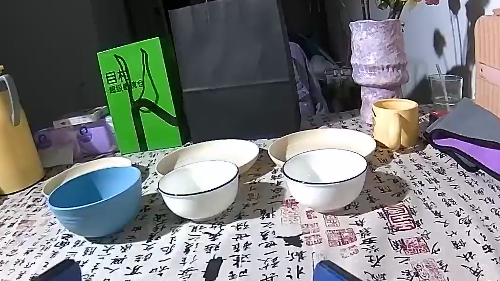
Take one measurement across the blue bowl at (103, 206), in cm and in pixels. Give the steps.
Real size ≈ 12.8 cm
Edges: (56, 216), (141, 190)
Apparent size = √((141 − 56)² + (216 − 190)²) = 89 px
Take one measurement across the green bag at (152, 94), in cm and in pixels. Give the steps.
Real size ≈ 19.2 cm
Edges: (107, 103), (180, 89)
Apparent size = √((180 − 107)² + (103 − 89)²) = 74 px
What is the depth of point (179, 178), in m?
0.56
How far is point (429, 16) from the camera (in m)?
0.97
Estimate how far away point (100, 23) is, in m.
2.98
